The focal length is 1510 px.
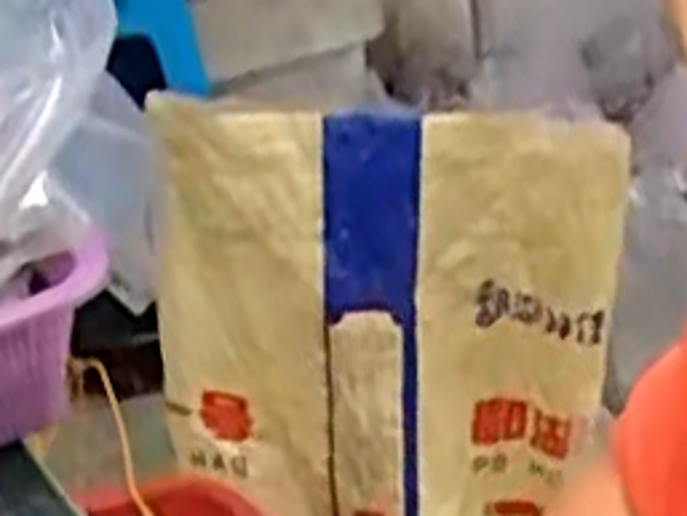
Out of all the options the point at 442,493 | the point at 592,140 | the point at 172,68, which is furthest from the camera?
the point at 172,68

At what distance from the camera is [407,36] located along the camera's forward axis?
1.93m

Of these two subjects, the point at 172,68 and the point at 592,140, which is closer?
the point at 592,140

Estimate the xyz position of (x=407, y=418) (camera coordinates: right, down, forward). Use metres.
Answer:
(0.047, 0.117, 1.099)

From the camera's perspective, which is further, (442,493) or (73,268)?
(442,493)

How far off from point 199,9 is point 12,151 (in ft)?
3.70

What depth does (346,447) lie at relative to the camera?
43.87 inches

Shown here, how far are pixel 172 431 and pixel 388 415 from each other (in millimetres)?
164

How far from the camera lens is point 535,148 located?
1.03 meters

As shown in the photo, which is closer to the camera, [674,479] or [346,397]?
[674,479]

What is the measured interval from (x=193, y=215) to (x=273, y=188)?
5.8 centimetres

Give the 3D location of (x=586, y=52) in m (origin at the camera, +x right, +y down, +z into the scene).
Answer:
(0.326, -0.276, 2.020)

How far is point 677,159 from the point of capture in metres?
1.84

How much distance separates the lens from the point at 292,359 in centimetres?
112.8

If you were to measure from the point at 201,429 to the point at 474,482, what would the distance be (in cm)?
21.7

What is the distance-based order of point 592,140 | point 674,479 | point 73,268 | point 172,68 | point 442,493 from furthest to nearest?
1. point 172,68
2. point 442,493
3. point 592,140
4. point 73,268
5. point 674,479

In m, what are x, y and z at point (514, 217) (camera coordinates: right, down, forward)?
(0.123, -0.029, 1.078)

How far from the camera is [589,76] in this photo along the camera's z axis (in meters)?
2.03

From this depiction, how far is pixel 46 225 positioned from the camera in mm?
599

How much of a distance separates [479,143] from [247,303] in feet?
0.67

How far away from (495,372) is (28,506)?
1.846 ft

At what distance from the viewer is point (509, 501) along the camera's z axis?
1206 millimetres

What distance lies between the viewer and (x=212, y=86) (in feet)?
5.54
